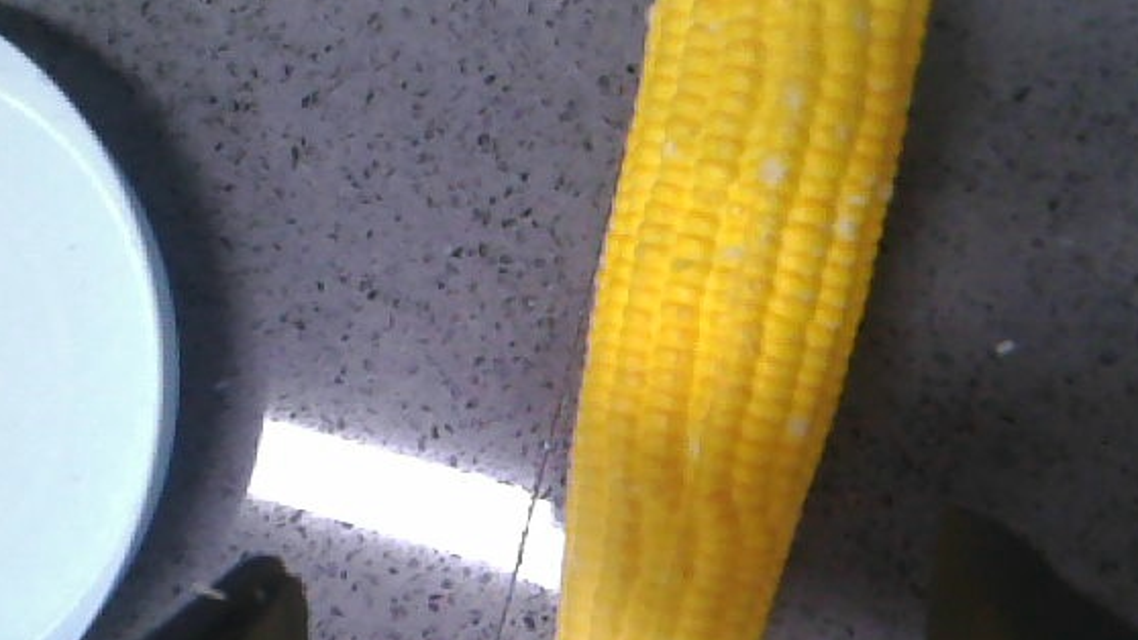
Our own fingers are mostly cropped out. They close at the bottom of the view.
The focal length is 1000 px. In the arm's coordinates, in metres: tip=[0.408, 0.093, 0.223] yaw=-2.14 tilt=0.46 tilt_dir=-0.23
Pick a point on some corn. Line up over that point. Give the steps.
Corn: at (786, 29)
Spot straight below the gripper: (688, 550)
Error right in the image: about 0.021 m
Error up in the image: about 0.089 m
Image right, in the arm's axes = (cos(yaw), sin(yaw)) = (cos(-2.14), sin(-2.14)) = (-0.539, -0.842)
Image up, in the arm's axes = (-sin(yaw), cos(yaw)) = (0.842, -0.539)
Move = error right * image right + error up * image up = 0.021 * (-0.539, -0.842) + 0.089 * (0.842, -0.539) = (0.064, -0.066) m
Goal = tip + move = (0.408, 0.093) + (0.064, -0.066) = (0.472, 0.027) m
Length of the move = sqrt(0.064^2 + (-0.066)^2) = 0.092 m
Lined up to begin with (within 0.02 m)? 0.092 >= 0.02, so no
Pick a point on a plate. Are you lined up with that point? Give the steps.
Plate: at (66, 310)
Spot straight below the gripper: (688, 550)
Error right in the image: about -0.148 m
Error up in the image: about 0.053 m
Image right, in the arm's axes = (cos(yaw), sin(yaw)) = (cos(-2.14), sin(-2.14)) = (-0.539, -0.842)
Image up, in the arm's axes = (-sin(yaw), cos(yaw)) = (0.842, -0.539)
Move = error right * image right + error up * image up = -0.148 * (-0.539, -0.842) + 0.053 * (0.842, -0.539) = (0.124, 0.096) m
Goal = tip + move = (0.408, 0.093) + (0.124, 0.096) = (0.532, 0.189) m
Length of the move = sqrt(0.124^2 + 0.096^2) = 0.157 m
Lined up (within 0.02 m)? 0.157 >= 0.02, so no
